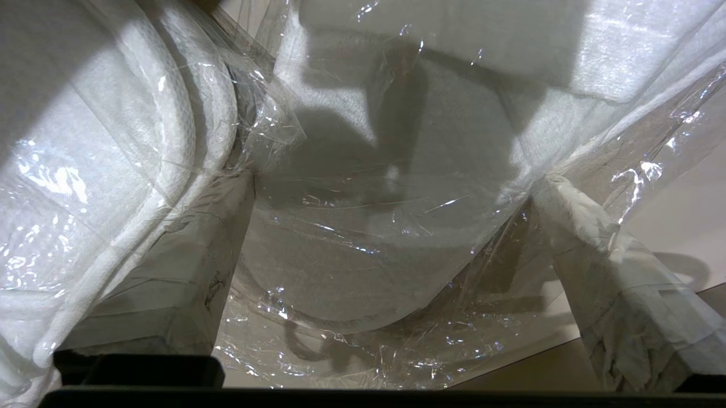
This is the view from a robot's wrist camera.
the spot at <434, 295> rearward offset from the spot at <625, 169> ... 2.8 cm
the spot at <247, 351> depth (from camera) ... 18.1 cm
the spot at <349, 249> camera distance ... 14.8 cm
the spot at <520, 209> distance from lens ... 13.8 cm
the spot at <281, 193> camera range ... 14.0 cm
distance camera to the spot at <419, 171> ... 13.3 cm
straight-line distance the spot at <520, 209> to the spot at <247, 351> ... 14.4 cm
